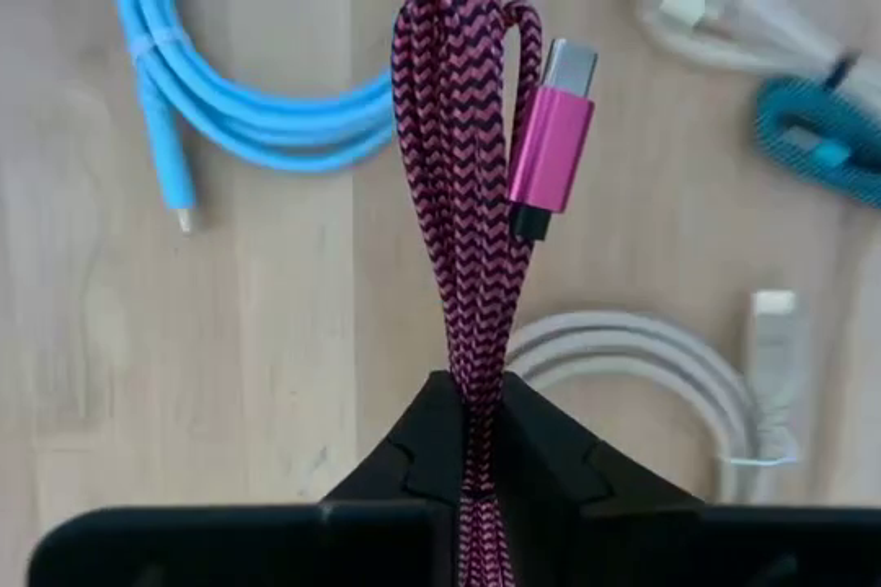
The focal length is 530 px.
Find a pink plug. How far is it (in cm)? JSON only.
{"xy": [550, 144], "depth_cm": 8.4}
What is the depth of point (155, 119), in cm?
18.9
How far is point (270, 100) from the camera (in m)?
0.190
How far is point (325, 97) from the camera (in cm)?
20.0
